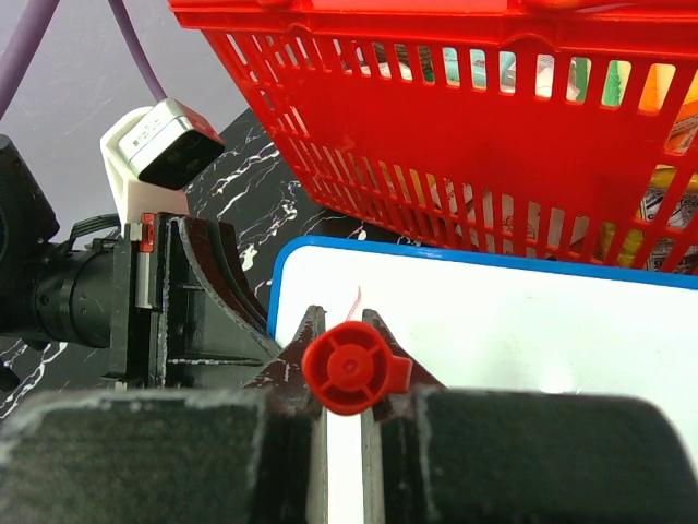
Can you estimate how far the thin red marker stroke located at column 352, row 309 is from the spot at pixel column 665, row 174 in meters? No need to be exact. 0.17 m
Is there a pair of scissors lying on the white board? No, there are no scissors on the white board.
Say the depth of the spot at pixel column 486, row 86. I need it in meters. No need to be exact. 0.22 m
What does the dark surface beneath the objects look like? It is a black surface with white, marble-like veins.
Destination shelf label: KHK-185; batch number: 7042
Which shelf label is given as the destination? KHK-185
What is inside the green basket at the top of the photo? The basket is red, not green; it holds assorted colourful packages.
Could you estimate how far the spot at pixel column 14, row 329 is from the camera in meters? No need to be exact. 0.24 m
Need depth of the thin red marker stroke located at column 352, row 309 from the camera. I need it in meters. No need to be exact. 0.22 m
